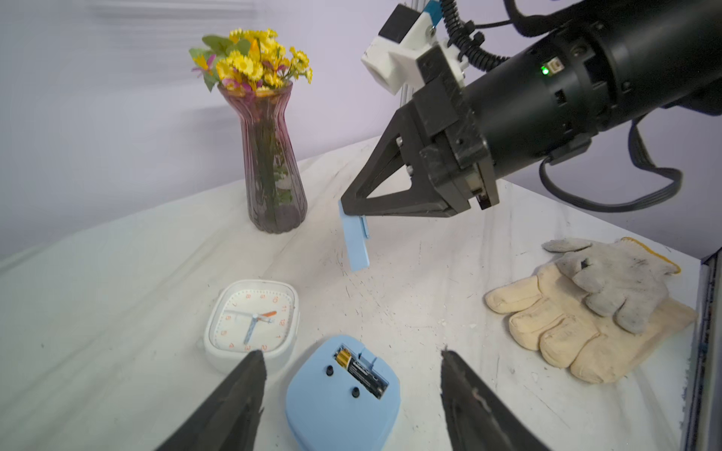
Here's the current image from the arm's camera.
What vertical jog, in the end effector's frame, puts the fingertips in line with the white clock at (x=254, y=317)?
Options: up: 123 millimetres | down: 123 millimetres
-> down: 123 millimetres
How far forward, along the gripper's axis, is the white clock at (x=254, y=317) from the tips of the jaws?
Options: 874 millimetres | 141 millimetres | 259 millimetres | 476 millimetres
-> 141 millimetres
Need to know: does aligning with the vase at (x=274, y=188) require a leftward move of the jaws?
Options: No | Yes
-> Yes
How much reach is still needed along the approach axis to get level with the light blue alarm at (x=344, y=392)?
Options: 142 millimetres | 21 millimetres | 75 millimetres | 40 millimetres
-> 75 millimetres
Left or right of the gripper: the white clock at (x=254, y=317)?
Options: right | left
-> left
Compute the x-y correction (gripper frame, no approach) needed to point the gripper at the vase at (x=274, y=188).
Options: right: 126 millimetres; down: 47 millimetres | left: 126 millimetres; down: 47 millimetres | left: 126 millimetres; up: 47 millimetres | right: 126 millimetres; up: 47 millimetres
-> left: 126 millimetres; down: 47 millimetres
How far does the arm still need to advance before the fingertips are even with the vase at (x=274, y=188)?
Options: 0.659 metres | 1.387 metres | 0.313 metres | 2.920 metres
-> 0.313 metres
